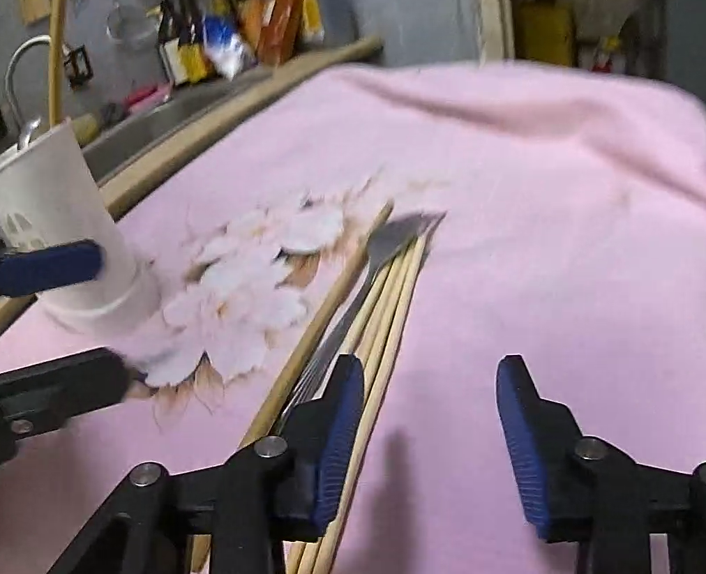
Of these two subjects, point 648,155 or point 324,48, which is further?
point 324,48

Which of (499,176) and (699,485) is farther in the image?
(499,176)

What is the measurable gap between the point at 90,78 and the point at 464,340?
97.1 cm

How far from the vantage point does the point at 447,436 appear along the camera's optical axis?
0.147m

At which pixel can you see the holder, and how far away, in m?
(59,208), 0.197 m

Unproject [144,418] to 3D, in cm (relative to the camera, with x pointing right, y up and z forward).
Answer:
(-10.7, -6.6, 19.1)

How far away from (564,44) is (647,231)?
1601 millimetres

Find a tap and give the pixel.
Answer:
[10, 72]

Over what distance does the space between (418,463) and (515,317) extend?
77 mm

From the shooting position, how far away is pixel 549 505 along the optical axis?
0.064 metres

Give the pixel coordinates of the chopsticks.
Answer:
(391, 313)

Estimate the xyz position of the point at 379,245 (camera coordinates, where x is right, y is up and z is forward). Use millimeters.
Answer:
(15, 24, 244)

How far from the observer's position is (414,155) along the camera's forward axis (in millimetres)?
312

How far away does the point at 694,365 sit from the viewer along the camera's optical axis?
4.89 inches

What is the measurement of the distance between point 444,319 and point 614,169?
0.531 ft

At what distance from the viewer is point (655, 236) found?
18.0 centimetres

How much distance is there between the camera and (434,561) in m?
0.114

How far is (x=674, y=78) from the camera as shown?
0.747 meters

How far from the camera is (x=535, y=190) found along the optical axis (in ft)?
0.804

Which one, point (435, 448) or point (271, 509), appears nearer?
point (271, 509)
